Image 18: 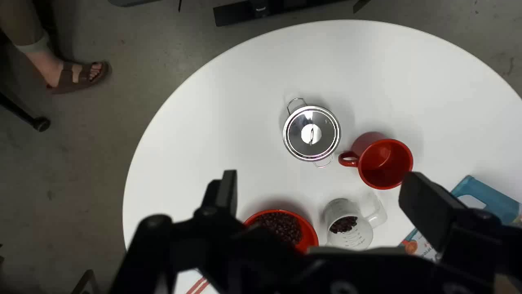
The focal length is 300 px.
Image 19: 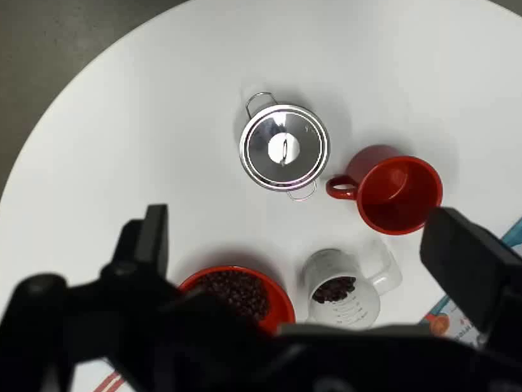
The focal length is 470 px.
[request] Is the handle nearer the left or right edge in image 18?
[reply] right
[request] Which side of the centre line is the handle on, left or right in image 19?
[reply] right
